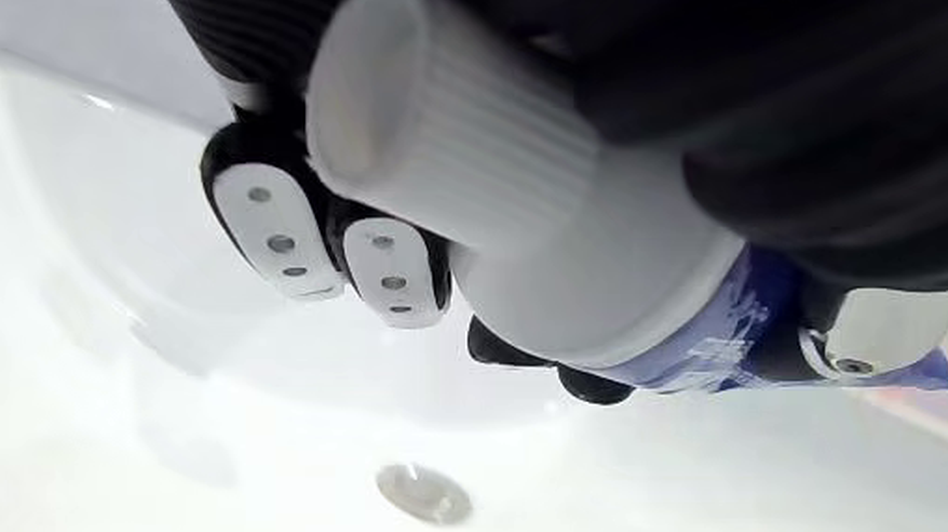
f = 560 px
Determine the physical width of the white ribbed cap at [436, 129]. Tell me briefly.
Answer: The white ribbed cap at [436, 129] is approximately 2.3 cm in width.
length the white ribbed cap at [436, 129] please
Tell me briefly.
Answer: At full length, the white ribbed cap at [436, 129] measures close to 3.4 cm.
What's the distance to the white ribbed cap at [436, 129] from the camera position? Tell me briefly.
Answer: In this image, the depth of the white ribbed cap at [436, 129] is roughly 5.9 cm.
